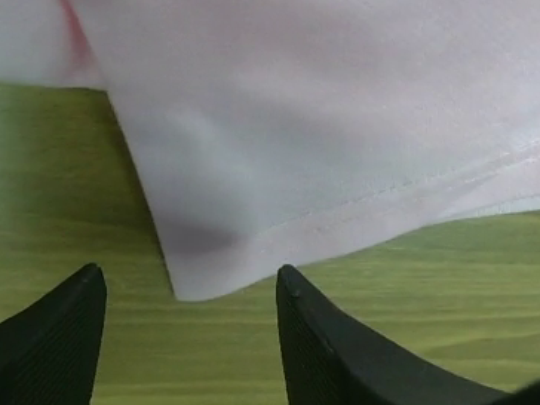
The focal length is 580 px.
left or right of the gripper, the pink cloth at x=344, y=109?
Right.
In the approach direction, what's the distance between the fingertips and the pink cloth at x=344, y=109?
3.8 centimeters.
